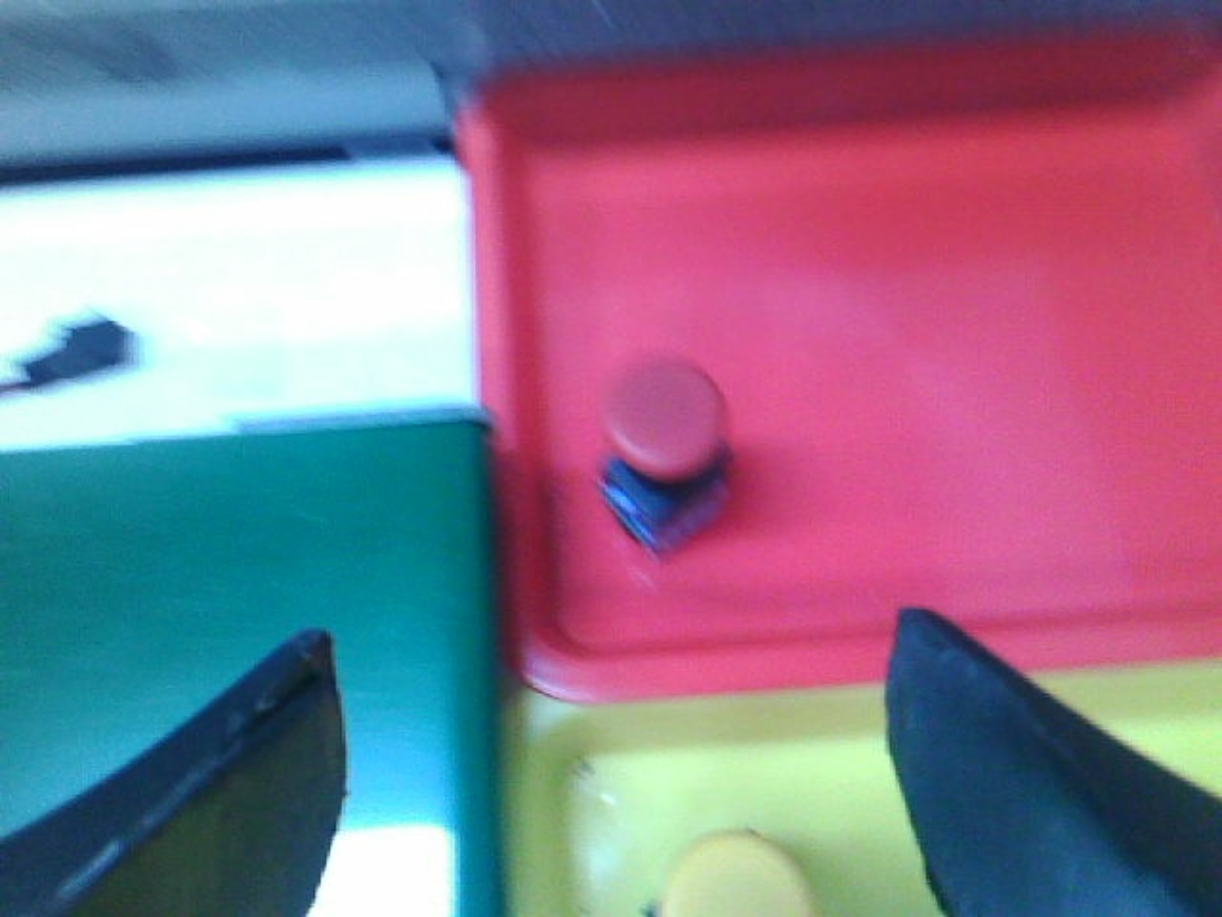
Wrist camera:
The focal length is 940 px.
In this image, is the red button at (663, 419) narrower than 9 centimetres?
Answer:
yep
